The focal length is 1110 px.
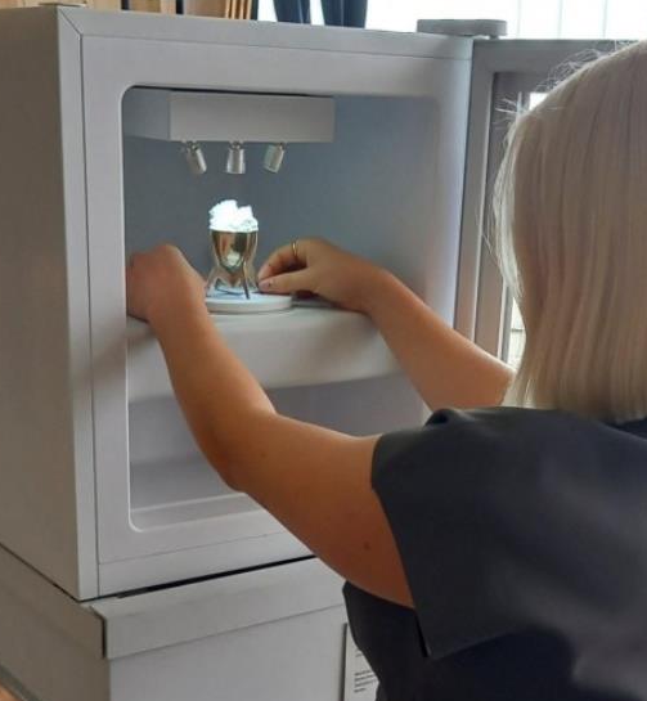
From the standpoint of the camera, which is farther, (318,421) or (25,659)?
(318,421)

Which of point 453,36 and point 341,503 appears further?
point 453,36

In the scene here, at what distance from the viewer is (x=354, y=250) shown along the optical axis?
4.14 ft

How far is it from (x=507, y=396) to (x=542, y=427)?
0.15m

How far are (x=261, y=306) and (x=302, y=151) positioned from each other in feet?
0.83

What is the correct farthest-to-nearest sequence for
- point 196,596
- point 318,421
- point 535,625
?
1. point 318,421
2. point 196,596
3. point 535,625

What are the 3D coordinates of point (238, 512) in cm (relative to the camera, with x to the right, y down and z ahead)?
(-8, 16, 109)

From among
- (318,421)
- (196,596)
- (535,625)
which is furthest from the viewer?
(318,421)

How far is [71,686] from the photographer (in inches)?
40.9

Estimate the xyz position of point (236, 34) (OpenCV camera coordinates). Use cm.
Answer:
(-8, -27, 95)

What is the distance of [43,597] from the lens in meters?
1.03

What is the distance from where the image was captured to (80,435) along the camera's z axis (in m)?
0.95

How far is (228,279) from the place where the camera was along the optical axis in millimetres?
1156

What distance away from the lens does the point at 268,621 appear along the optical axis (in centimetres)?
107

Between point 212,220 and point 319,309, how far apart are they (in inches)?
5.7

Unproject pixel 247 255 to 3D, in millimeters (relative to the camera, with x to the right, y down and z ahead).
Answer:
(-78, -98, 1142)

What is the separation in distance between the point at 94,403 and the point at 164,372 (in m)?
0.09

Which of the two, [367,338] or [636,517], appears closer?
[636,517]

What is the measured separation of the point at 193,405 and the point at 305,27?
349 millimetres

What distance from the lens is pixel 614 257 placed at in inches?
29.0

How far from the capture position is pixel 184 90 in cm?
100

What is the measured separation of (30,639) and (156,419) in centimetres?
27

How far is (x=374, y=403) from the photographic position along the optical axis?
1.28m
